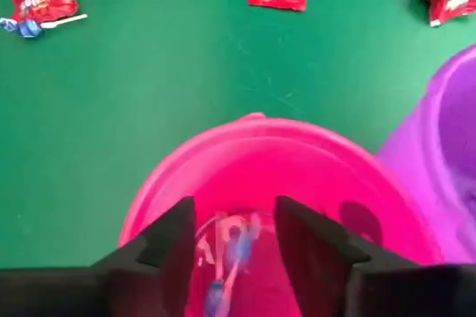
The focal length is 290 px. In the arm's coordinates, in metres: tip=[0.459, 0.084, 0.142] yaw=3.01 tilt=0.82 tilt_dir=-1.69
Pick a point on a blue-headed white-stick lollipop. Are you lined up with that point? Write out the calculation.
Blue-headed white-stick lollipop: pixel (241, 248)
Spot straight below the gripper: (228, 257)
Gap right in the picture ≈ 0.010 m
Gap up in the picture ≈ 0.007 m
Picture right, in the arm's axes = (cos(yaw), sin(yaw)) = (cos(3.01), sin(3.01)) = (-0.991, 0.131)
Picture up, in the arm's axes = (-sin(yaw), cos(yaw)) = (-0.131, -0.991)
Move = gap right × picture right + gap up × picture up = 0.010 × (-0.991, 0.131) + 0.007 × (-0.131, -0.991) = (-0.011, -0.006) m
Target = tip + move = (0.459, 0.084) + (-0.011, -0.006) = (0.448, 0.078) m
Distance to move = √((-0.011)² + (-0.006)²) = 0.013 m
Lined up (within 0.02 m)? 0.013 < 0.02, so yes
